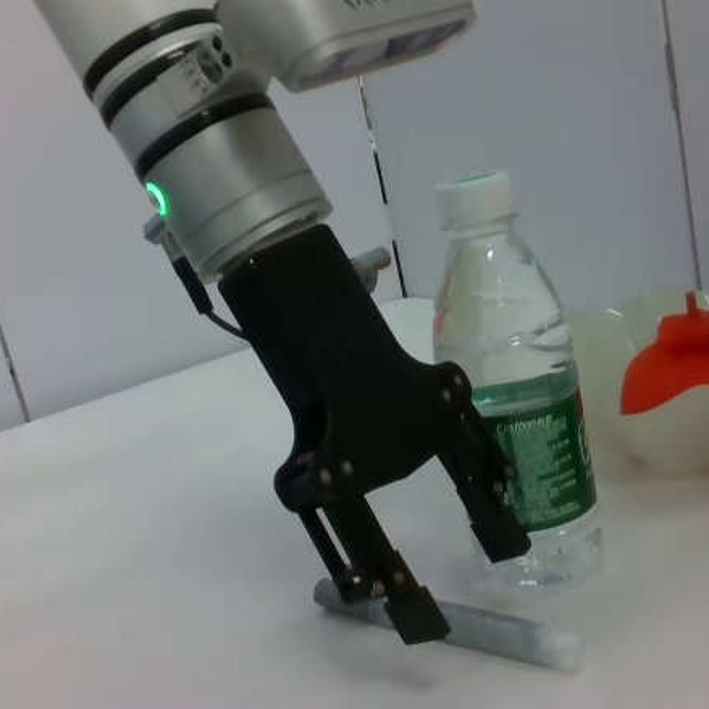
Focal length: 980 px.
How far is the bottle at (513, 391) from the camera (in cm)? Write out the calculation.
Actual span ≈ 18.0 cm
Opposite edges: (462, 181), (560, 580)
Apparent span = √((560 − 462)² + (580 − 181)²) = 411 px
Distance from the camera = focal length × actual span / apparent span = 980 × 18.0 / 411 = 42.9 cm
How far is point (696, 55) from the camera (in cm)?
67.0
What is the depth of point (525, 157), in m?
0.85
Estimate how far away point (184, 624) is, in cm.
46.6
